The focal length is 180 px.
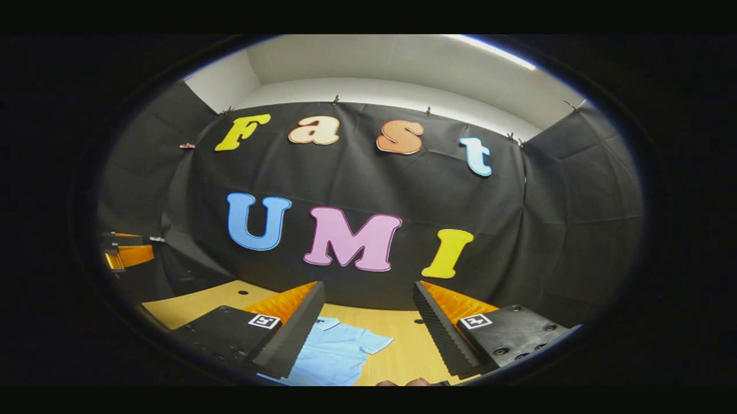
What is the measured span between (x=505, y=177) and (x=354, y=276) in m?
0.952

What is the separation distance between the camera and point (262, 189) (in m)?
0.651

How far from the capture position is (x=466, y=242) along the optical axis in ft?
2.274

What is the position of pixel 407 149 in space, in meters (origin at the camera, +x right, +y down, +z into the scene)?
(0.164, -0.342, 0.663)

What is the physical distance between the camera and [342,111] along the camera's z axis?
64.2cm

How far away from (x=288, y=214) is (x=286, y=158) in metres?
0.276

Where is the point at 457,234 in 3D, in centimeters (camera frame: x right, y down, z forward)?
(38.7, 7.0, 69.0)

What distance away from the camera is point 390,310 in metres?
0.726

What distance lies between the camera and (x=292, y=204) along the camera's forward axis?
672 mm

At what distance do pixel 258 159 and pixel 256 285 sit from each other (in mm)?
725

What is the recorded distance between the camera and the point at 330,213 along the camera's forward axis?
677 millimetres

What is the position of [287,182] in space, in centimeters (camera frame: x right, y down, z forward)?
(-34.2, -18.3, 65.9)

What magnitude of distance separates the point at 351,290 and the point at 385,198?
1.556 ft

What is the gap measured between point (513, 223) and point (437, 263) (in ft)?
1.706

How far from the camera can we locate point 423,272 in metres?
0.705

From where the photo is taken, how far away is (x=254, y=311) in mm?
73

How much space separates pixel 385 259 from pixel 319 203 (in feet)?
1.211

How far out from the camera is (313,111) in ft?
2.044
